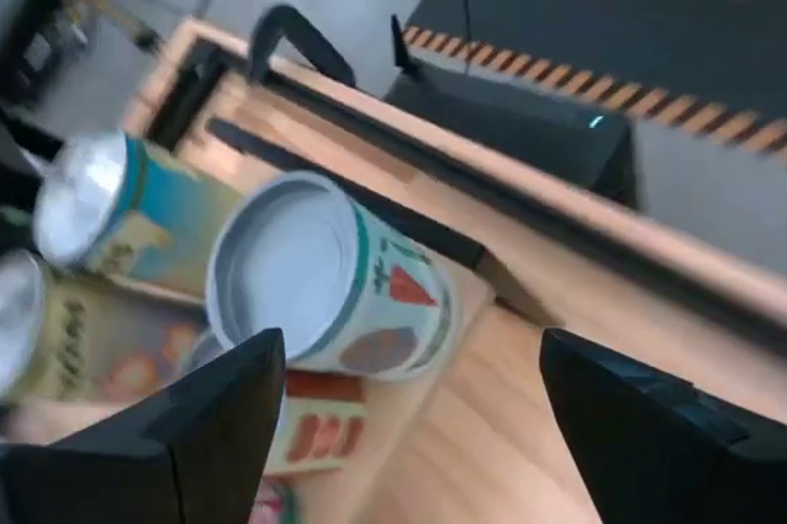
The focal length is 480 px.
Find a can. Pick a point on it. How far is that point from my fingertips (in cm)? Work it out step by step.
Where the fingertips would meet: pixel (420, 346), depth ≈ 10.9 cm
Can: pixel (318, 274), depth ≈ 16.5 cm
Forward = object depth − fingertip depth = 16.5 − 10.9 = 5.6 cm
Right of the fingertips ≈ -3.0 cm
Down from the fingertips ≈ -1.5 cm
Distance = √(forward² + right² + down²) = √(5.6² + (-3.0)² + (-1.5)²) = 6.5 cm
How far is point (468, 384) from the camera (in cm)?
35.2
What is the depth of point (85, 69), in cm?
254.4
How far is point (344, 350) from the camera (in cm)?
16.0
